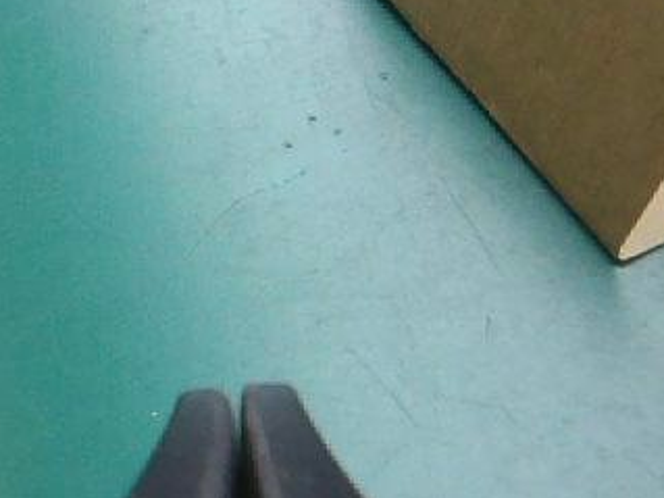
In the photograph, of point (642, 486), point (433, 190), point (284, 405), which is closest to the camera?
point (284, 405)

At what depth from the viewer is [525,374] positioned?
11.07 inches

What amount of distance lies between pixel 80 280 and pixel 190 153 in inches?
2.26

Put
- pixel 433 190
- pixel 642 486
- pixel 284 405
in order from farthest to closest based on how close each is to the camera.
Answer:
pixel 433 190 → pixel 642 486 → pixel 284 405

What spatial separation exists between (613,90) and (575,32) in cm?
1.9

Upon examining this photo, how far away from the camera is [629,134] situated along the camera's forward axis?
0.916ft

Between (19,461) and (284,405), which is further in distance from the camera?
(19,461)

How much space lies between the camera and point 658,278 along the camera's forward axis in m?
0.296

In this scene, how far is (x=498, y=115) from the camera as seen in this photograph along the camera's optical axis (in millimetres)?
330

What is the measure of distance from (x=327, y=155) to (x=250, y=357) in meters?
0.076

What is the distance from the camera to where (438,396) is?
279 mm

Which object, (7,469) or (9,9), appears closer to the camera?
(7,469)

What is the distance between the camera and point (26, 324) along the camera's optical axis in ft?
0.979

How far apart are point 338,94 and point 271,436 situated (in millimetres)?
252

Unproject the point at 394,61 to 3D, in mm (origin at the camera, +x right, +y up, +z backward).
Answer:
(21, 64, -352)

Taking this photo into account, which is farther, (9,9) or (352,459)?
(9,9)

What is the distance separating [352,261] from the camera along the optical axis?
0.305m

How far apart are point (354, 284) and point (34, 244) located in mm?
101

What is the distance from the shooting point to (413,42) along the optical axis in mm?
357

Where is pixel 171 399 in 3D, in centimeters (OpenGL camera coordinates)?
(-4.4, -4.1, -28.2)

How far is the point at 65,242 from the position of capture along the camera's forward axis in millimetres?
315

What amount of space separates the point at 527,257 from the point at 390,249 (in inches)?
1.52

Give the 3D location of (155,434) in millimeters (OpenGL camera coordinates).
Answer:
(-48, -50, -276)
